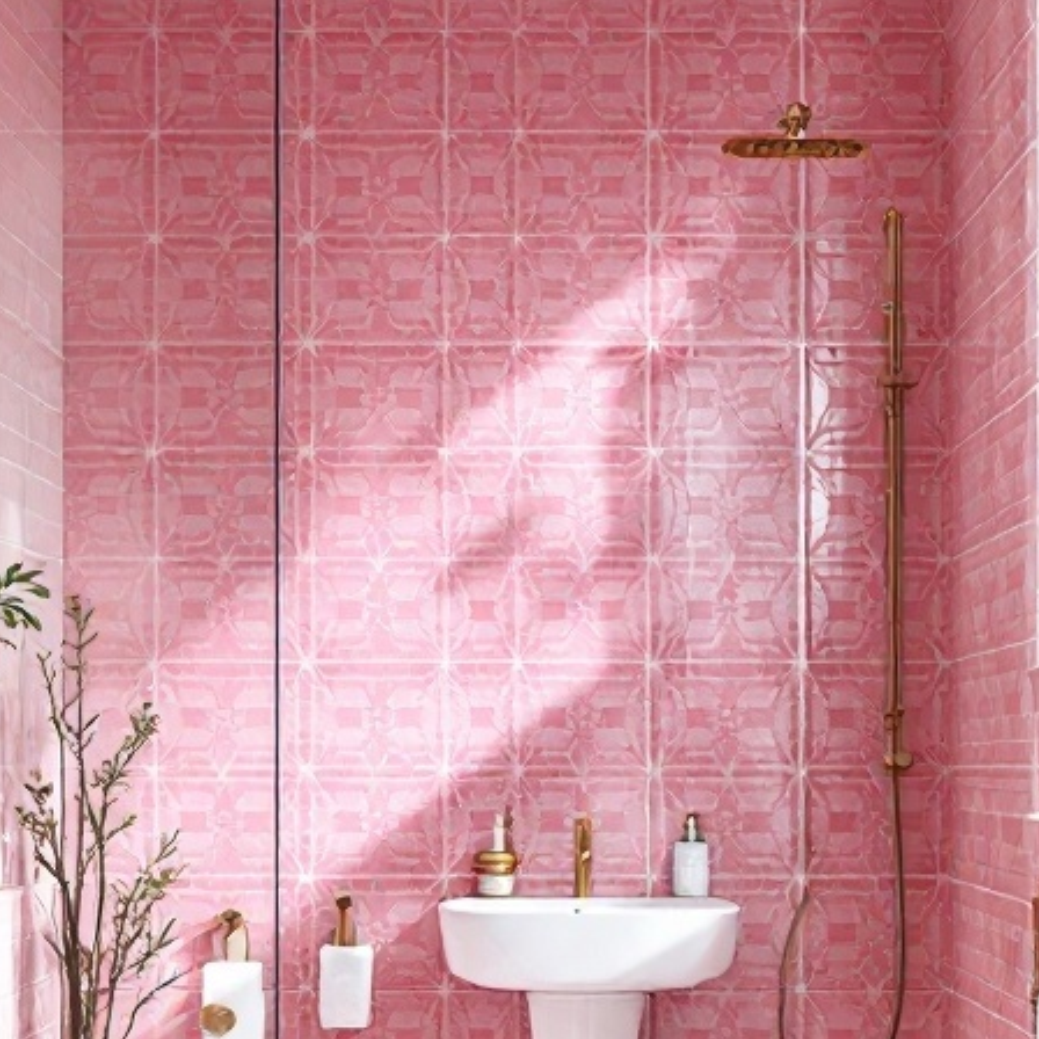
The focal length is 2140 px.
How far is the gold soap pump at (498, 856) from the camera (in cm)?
381.4
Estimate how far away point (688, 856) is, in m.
3.805
